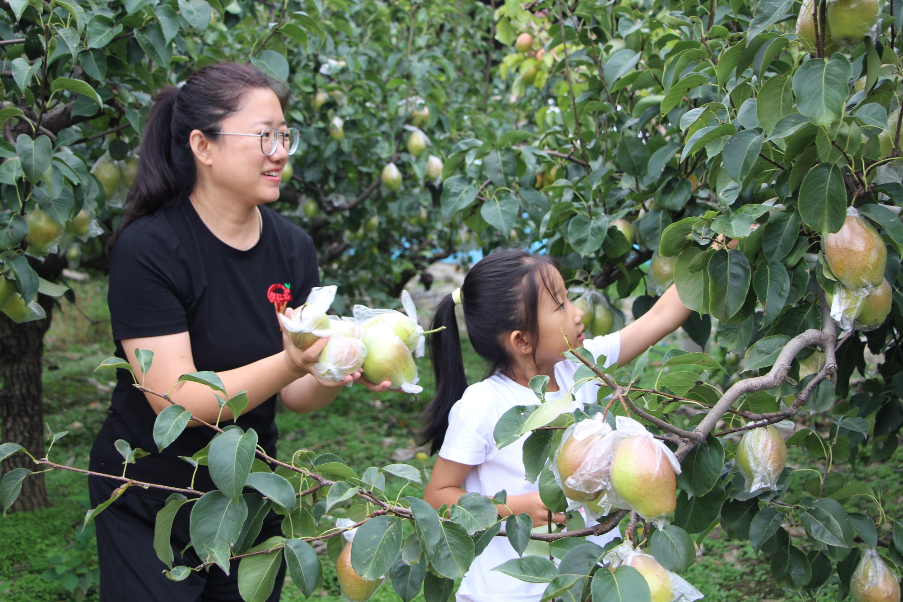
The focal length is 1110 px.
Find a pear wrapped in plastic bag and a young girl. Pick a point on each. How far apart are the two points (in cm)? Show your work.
Pear wrapped in plastic bag: at (641, 473), depth ≈ 119.2 cm
Young girl: at (513, 355), depth ≈ 181.2 cm
Gap across the image ≈ 14.1 cm
Depth gap = 181.2 - 119.2 = 62.0 cm
Distance = √(gap across the image² + depth gap²) = √(14.1² + 62.0²) = 63.6 cm
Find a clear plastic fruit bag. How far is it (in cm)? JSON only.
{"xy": [582, 460], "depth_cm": 122.9}
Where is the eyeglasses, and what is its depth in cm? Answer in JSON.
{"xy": [273, 139], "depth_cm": 170.5}
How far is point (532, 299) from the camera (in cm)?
177.0
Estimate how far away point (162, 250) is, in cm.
165.7
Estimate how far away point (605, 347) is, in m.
1.843
